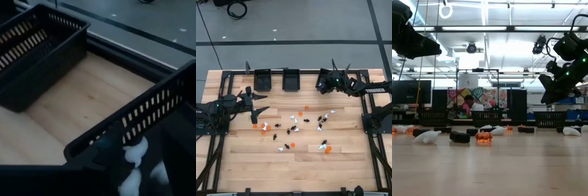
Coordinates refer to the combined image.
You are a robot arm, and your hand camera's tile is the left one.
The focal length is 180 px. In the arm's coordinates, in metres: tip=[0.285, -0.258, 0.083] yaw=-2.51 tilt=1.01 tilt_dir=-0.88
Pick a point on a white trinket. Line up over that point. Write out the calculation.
White trinket: pixel (135, 151)
Spot straight below the gripper: (141, 168)
Error right in the picture ≈ -0.005 m
Error up in the picture ≈ 0.014 m
Picture right, in the arm's axes = (cos(yaw), sin(yaw)) = (cos(-2.51), sin(-2.51)) = (-0.807, -0.590)
Picture up, in the arm's axes = (-sin(yaw), cos(yaw)) = (0.590, -0.807)
Move = error right · picture right + error up · picture up = -0.005 · (-0.807, -0.590) + 0.014 · (0.590, -0.807) = (0.012, -0.008) m
New position = tip + move = (0.285, -0.258) + (0.012, -0.008) = (0.297, -0.266) m
Distance to move = √(0.012² + (-0.008)²) = 0.014 m
Lined up to begin with (within 0.02 m)? 0.014 < 0.02, so yes
